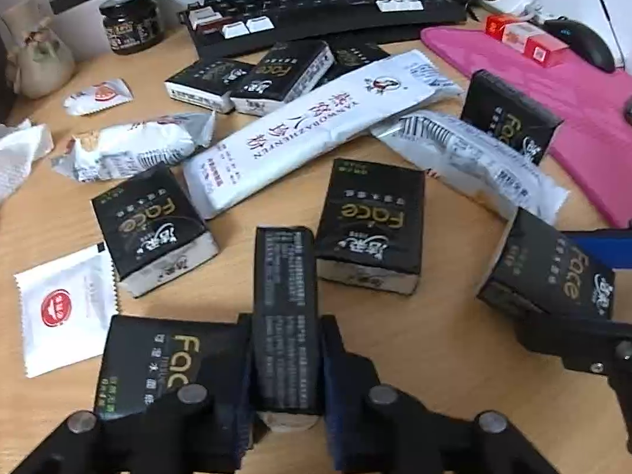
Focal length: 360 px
Question: Do you know how wide the narrow black tissue pack is?
Answer: 1.9 cm

Question: So how far is the narrow black tissue pack at (286, 318) from the wooden desk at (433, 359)?
Answer: 7.5 cm

Question: For the wooden desk and the narrow black tissue pack, which is farther from the camera?
Answer: the wooden desk

